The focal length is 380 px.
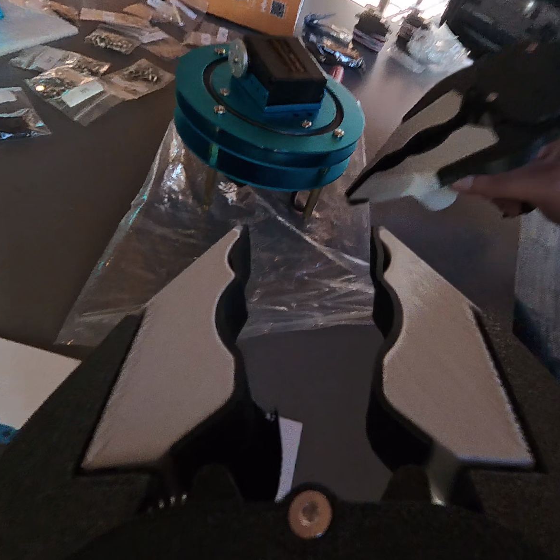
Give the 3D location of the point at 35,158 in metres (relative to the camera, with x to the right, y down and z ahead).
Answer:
(-0.155, -0.079, 0.261)

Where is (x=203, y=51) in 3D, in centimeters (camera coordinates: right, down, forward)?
(-4.7, -14.7, 24.6)

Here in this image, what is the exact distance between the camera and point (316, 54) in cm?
44.7

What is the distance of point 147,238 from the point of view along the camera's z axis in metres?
0.244

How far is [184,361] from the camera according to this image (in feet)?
0.269

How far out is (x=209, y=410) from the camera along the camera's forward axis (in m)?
0.072

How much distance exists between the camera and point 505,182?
9.91 inches

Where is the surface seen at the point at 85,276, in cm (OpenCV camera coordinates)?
(-10.4, -0.3, 22.1)

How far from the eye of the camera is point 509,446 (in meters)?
0.062

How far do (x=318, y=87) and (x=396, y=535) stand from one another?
0.230 meters

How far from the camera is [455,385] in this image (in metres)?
0.072

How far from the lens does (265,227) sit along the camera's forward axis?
0.269 meters

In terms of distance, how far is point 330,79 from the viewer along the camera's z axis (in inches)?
10.52
